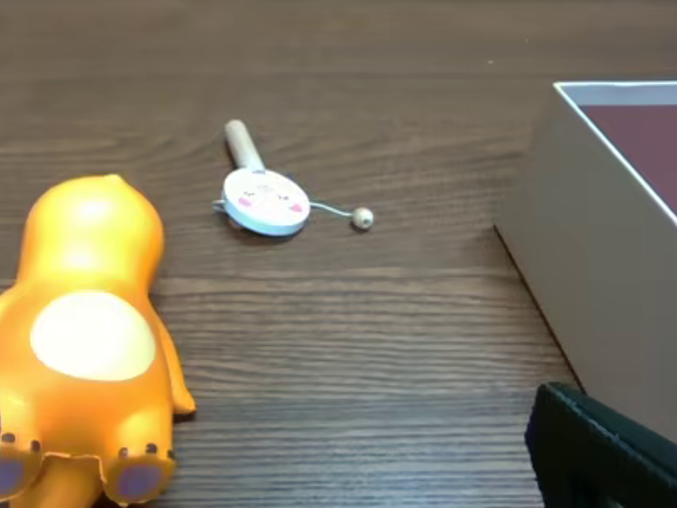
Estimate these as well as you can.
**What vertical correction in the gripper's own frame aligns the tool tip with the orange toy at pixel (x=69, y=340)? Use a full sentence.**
In gripper coordinates, the vertical correction needed to align with the orange toy at pixel (x=69, y=340) is 3.8 centimeters down.

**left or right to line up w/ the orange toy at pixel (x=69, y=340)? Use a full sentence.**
To center on the orange toy at pixel (x=69, y=340), the arm must translate left.

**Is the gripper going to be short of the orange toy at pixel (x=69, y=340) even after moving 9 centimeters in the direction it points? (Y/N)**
N

